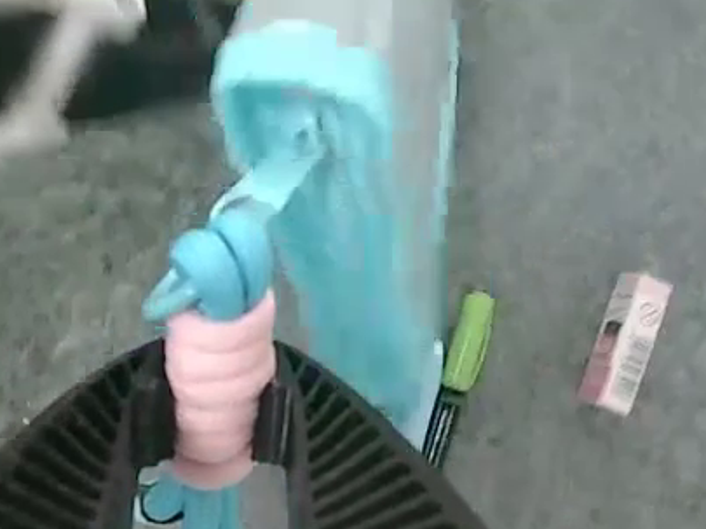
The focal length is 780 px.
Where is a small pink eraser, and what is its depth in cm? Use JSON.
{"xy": [619, 341], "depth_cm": 34.0}
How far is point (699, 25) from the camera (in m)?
0.39
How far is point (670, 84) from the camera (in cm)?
37.9
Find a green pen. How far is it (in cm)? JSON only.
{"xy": [462, 341], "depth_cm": 32.5}
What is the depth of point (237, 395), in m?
0.12
